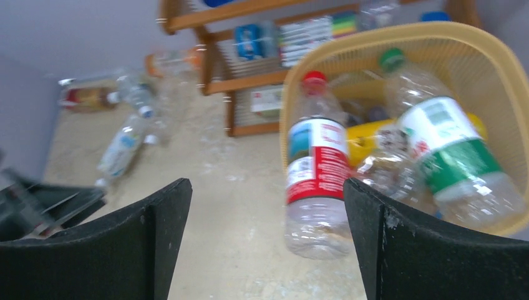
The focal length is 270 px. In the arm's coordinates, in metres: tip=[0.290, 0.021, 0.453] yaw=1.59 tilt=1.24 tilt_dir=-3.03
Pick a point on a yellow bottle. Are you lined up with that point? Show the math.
Yellow bottle: pixel (372, 135)
Where the gripper would land if it went straight down: (296, 205)
Offset right in the image: about 0.081 m
Offset up in the image: about 0.098 m
Image right, in the arm's axes = (cos(yaw), sin(yaw)) = (cos(1.59), sin(1.59)) = (-0.019, 1.000)
Image up, in the arm's axes = (-sin(yaw), cos(yaw)) = (-1.000, -0.019)
Move = offset right * image right + offset up * image up = 0.081 * (-0.019, 1.000) + 0.098 * (-1.000, -0.019) = (-0.100, 0.079) m
Target = tip + move = (0.290, 0.021) + (-0.100, 0.079) = (0.190, 0.100) m
Length of the move = sqrt((-0.100)^2 + 0.079^2) = 0.127 m
Lined up (within 0.02 m)? 0.127 >= 0.02, so no
